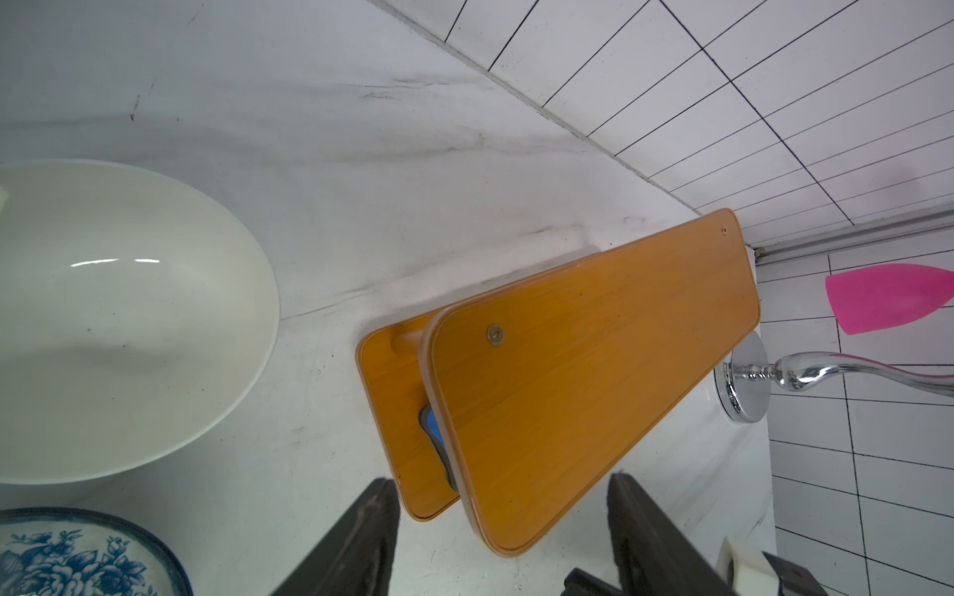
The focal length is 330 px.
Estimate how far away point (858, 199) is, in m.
0.510
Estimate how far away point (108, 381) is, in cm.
16.9
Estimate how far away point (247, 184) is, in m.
0.218
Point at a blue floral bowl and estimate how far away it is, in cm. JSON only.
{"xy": [140, 567], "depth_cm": 15.9}
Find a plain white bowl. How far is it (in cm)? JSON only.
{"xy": [140, 292], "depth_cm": 18.1}
